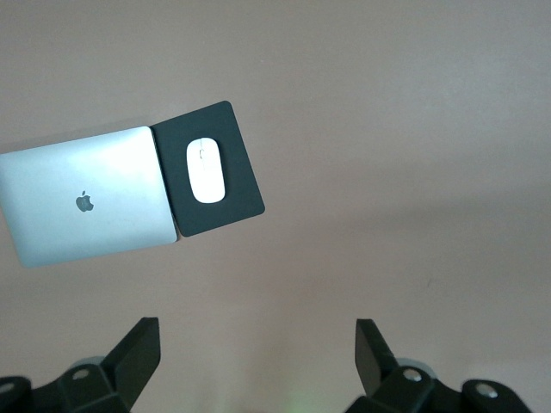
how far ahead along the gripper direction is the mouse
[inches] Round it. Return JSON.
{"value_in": 17}
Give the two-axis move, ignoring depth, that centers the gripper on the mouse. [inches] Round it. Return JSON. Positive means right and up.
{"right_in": -4, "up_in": 4}
